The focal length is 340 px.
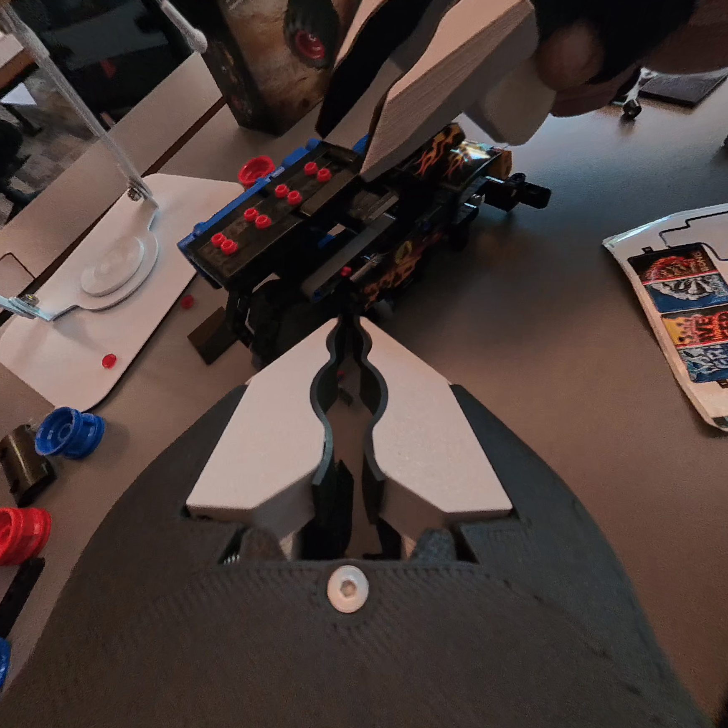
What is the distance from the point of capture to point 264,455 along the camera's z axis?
0.074 metres

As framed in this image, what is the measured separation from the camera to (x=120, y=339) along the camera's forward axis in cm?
24.5

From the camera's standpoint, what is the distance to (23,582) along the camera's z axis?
0.590 feet

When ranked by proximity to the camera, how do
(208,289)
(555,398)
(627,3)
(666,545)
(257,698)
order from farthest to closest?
1. (208,289)
2. (555,398)
3. (666,545)
4. (627,3)
5. (257,698)

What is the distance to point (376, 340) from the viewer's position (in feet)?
0.374

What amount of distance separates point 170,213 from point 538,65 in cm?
30.1

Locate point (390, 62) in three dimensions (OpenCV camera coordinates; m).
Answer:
(0.022, -0.279, 0.302)

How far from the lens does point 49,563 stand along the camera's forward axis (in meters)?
0.188

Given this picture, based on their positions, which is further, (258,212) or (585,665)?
(258,212)

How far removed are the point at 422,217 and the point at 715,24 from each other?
4.87 inches

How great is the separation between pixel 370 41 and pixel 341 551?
209mm

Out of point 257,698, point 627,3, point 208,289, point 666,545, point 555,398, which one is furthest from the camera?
point 208,289

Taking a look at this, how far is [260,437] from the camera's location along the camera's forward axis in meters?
0.078

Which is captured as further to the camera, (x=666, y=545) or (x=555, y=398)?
(x=555, y=398)

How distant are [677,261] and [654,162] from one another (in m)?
0.072

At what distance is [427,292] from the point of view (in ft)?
0.649

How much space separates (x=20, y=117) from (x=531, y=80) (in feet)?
14.324

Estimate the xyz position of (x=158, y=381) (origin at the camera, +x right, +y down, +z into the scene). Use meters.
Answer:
(-0.141, 0.010, 0.223)

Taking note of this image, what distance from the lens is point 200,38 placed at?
185 mm

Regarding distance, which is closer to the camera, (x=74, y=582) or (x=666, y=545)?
(x=74, y=582)

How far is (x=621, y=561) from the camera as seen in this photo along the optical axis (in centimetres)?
13.0

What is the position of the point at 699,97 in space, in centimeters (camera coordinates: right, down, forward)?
(19.4, -15.6, 20.0)

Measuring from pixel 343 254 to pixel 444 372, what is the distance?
0.079 metres
